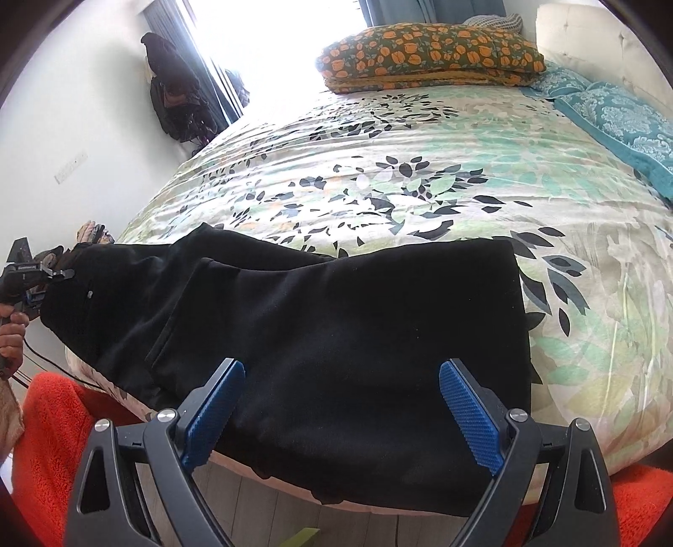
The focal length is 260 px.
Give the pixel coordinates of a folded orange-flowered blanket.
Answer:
(428, 54)

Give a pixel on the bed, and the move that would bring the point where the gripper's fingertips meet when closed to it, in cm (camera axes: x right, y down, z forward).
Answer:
(420, 168), offset (11.6, -21.3, 20.7)

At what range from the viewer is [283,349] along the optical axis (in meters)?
0.175

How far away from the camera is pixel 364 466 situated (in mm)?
119

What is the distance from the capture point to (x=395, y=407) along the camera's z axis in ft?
0.444

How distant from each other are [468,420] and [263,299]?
167mm

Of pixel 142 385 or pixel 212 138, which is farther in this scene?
pixel 212 138

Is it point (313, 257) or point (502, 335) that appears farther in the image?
point (313, 257)

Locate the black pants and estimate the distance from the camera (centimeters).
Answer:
(336, 320), 17.5 centimeters

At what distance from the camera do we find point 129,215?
1569 millimetres

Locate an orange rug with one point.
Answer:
(46, 454)

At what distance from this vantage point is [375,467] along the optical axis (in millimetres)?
117

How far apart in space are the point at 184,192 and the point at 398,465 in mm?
757

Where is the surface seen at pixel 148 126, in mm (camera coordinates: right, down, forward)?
(-1768, -1502, 1531)

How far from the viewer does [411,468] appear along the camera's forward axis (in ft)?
0.363

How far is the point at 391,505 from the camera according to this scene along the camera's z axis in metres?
0.114

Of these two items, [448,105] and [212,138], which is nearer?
[448,105]

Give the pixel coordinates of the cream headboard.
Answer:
[589,34]

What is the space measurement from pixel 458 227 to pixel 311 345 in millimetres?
182

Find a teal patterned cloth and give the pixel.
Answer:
[610, 122]

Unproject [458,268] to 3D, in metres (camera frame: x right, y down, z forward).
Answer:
(0.078, -0.014, 0.159)

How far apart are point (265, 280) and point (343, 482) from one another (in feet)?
0.537

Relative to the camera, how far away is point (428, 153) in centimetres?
36.8
